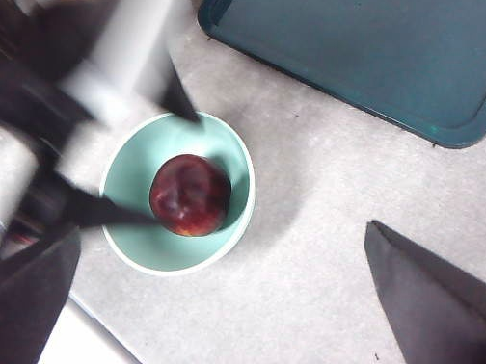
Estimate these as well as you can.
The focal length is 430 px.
Am I supposed to move up or down in my camera frame to point at the dark teal tray at column 369, row 17? Answer in a sentence. To aim directly at the dark teal tray at column 369, row 17, the end effector must shift, in its own camera frame, up.
How far in front of the end effector tip, along its axis, is the dark teal tray at column 369, row 17 in inches? Answer in a sentence. The remaining forward travel before the fingers are even with the dark teal tray at column 369, row 17 is 10.7in.
In which lateral direction, left or right, does the dark teal tray at column 369, row 17 sit relative to the gripper? Answer in a sentence. The lateral correction needed for the dark teal tray at column 369, row 17 is to the right.
